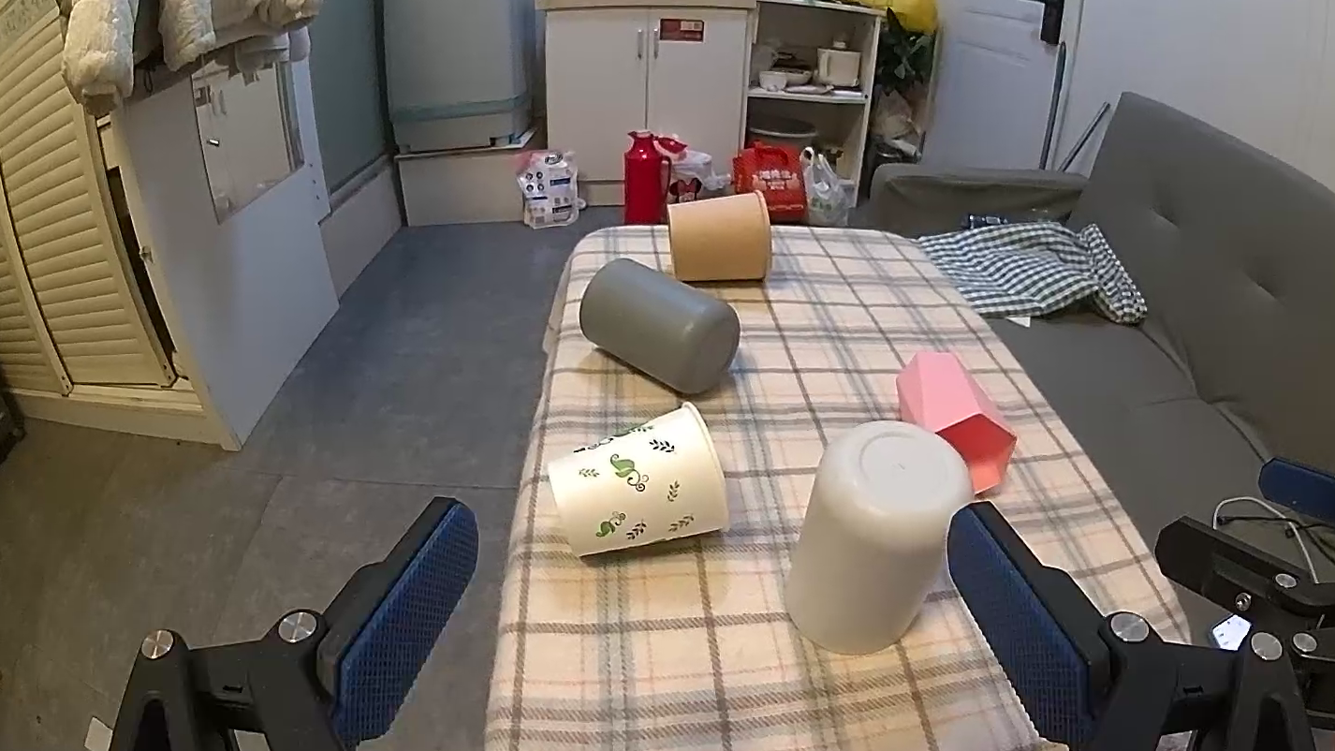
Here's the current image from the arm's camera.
the white cup at (651, 484) maximum length:
8.3cm
the white cup at (651, 484)_width:
5.6cm
the checked cloth at (662, 716) camera depth:
21.9cm
the white cup at (651, 484) depth:
26.9cm
